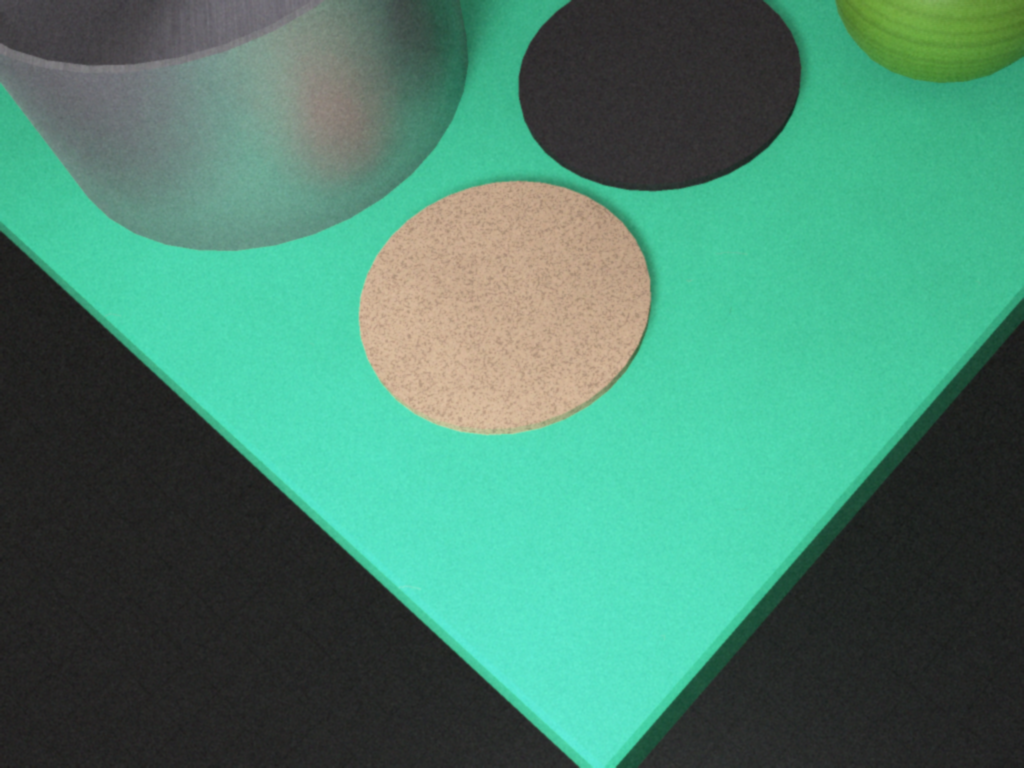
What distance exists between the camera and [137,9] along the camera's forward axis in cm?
51.3

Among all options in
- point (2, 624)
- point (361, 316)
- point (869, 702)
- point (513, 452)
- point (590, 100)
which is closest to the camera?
point (513, 452)

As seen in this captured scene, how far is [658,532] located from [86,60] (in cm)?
31.0

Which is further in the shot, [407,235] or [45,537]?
[45,537]

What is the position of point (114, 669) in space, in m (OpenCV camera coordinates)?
(-0.405, 0.291, 1.250)

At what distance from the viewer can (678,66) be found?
1.499ft

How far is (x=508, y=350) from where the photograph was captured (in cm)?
40.6

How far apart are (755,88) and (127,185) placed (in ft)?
0.739

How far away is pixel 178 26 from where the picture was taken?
0.505m

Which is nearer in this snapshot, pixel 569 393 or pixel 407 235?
pixel 569 393

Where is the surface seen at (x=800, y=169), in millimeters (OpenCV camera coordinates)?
(101, -75, 431)

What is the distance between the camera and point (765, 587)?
360 mm

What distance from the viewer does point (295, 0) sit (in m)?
0.503

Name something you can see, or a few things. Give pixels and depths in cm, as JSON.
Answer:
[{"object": "coaster", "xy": [505, 307], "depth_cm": 41.5}]

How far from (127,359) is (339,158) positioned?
42.91 inches

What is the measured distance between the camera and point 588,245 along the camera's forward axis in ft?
1.387

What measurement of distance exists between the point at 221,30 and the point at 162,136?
0.417 feet

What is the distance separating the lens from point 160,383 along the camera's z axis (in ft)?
4.642
